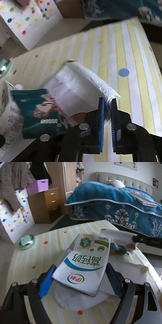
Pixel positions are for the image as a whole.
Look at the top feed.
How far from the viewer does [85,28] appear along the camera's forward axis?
42.75 inches

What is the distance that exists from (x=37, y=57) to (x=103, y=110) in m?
0.23

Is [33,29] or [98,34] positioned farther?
[33,29]

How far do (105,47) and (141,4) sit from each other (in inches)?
6.71

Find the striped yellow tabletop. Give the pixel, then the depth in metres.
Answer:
[125, 47], 0.186 metres

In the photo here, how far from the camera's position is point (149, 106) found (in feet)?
0.42

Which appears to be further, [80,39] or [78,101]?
[80,39]

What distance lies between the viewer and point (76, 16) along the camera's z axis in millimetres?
1265

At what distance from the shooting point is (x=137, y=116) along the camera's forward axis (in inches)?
4.85

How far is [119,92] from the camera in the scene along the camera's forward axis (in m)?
0.15

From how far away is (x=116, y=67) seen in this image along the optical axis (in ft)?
0.55

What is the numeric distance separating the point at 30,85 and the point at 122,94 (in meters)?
0.17

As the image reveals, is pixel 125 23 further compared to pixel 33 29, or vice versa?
pixel 33 29

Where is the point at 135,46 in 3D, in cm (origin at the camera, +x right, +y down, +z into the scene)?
(8.8, -5.6, 18.6)

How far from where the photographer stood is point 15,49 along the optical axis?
171.7cm

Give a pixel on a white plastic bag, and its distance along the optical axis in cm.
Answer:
(81, 89), 16.2 cm

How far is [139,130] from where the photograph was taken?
0.07 metres

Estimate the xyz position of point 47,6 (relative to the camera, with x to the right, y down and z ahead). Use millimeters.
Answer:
(-441, -843, 1256)

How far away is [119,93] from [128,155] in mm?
74
